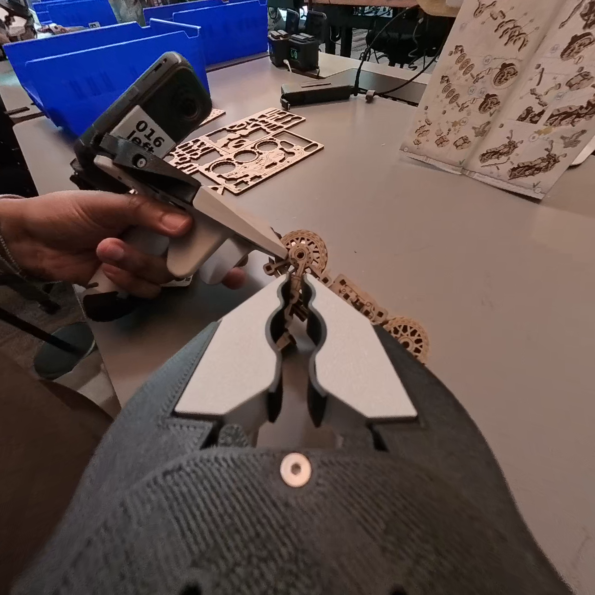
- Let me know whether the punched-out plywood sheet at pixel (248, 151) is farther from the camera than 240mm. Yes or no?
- Yes.
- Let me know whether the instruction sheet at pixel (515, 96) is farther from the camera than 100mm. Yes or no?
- Yes.
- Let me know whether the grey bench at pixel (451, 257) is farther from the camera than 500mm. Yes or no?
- No.
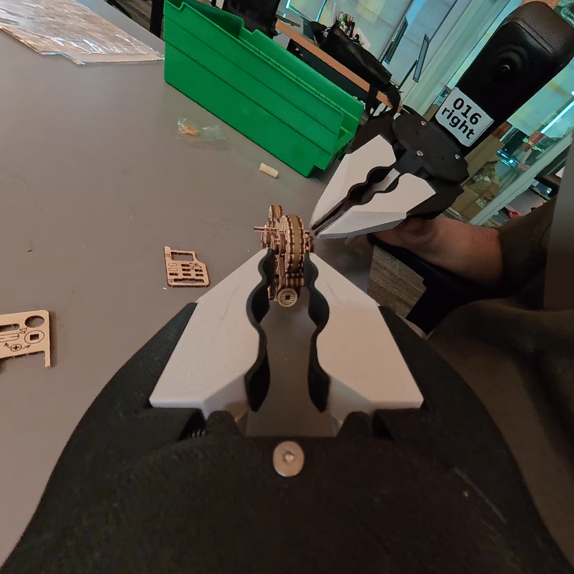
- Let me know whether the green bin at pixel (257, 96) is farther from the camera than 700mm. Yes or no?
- No.
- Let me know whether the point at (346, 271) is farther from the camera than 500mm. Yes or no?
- No.
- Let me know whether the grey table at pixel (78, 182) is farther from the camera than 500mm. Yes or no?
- No.
